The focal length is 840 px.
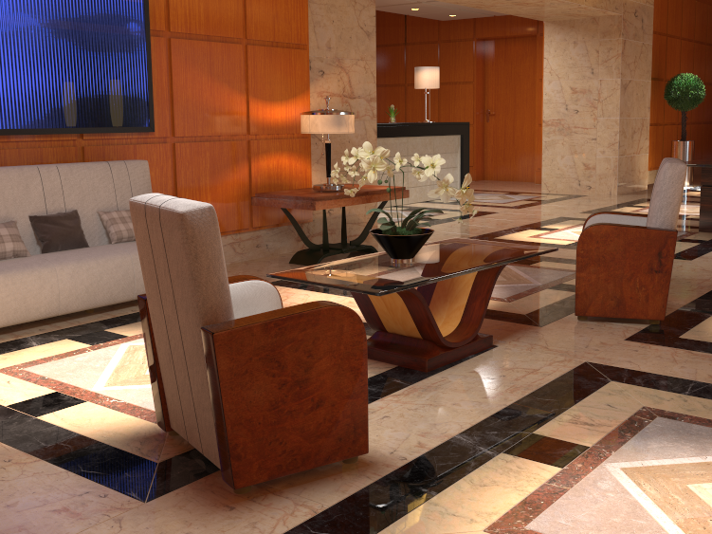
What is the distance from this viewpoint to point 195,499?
2.79 m

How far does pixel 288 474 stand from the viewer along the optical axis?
9.35 ft

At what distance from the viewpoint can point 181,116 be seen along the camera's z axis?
6.61 metres

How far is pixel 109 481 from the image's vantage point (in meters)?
2.95

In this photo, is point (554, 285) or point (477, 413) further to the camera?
point (554, 285)

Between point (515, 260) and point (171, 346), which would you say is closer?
point (171, 346)

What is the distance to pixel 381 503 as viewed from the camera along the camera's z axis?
273cm

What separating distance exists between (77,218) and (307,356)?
3.27m

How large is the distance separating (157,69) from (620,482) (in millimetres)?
4833

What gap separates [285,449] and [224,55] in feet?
15.6

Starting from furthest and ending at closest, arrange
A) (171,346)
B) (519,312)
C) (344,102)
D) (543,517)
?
(344,102) → (519,312) → (171,346) → (543,517)

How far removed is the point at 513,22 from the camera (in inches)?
589

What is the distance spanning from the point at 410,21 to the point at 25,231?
12345 millimetres

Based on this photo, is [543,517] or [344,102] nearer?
[543,517]

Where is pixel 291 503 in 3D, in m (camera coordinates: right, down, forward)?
(-0.21, 0.76, 2.75)

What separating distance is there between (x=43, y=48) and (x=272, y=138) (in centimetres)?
227

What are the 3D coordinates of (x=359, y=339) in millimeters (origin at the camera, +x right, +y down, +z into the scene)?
(14, 249, 2923)

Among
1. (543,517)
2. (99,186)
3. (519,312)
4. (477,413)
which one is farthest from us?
(99,186)

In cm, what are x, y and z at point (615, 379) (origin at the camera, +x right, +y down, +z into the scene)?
(122, 53, 391)

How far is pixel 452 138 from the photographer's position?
1262 cm

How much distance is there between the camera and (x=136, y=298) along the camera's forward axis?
5573mm

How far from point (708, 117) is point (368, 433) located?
1642 centimetres

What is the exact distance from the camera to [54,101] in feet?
18.8
